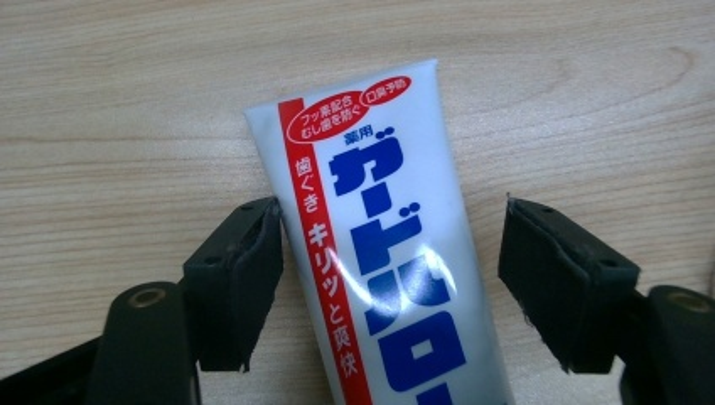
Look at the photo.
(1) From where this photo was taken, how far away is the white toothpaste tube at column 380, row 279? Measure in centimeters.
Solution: 8.5 centimeters
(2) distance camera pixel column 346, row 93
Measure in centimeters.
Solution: 10.6 centimeters
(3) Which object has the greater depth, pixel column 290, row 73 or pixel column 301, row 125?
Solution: pixel column 290, row 73
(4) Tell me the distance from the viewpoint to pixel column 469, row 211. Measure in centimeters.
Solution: 11.6 centimeters
